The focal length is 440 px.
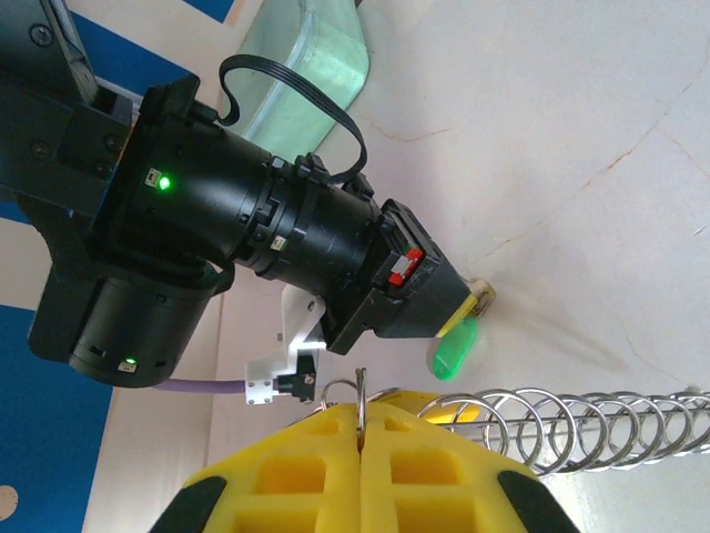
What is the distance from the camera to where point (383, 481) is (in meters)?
0.064

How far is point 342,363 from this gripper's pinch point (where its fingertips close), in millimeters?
307

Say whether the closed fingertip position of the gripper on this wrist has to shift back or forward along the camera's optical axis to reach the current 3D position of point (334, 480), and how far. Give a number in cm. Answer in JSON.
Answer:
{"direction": "back", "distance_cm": 2.9}

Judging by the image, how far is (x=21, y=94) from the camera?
13.1cm

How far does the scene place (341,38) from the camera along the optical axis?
1.601 ft

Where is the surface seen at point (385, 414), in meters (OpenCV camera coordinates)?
(0.006, 0.029, 0.084)

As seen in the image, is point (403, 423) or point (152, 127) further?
point (152, 127)

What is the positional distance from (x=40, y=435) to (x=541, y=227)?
609 mm

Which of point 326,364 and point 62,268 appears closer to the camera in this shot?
point 62,268

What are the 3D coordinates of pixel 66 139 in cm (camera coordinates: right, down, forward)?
(-9.5, -4.2, 14.2)

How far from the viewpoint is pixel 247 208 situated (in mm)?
189

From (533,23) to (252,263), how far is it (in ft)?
0.889

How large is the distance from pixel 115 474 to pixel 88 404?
9.7 centimetres

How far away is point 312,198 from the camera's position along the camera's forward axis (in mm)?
200

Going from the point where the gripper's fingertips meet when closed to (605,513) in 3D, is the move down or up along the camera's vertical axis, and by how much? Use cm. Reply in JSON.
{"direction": "down", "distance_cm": 7.8}

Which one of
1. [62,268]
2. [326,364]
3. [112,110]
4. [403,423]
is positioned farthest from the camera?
[326,364]

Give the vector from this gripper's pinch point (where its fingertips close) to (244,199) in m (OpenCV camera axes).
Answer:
(-0.049, -0.063, 0.094)

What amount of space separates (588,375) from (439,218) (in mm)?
162

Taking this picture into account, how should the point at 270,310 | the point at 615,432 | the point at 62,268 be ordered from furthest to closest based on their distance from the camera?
the point at 270,310
the point at 615,432
the point at 62,268

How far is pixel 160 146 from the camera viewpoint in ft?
0.556

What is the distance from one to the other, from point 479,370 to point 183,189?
0.201 m

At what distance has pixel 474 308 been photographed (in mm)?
285

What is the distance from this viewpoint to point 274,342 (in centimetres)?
52.1

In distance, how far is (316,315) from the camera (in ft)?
0.762

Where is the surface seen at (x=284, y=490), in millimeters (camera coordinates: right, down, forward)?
(-12, 38, 74)

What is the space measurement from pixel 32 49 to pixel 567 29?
0.982ft
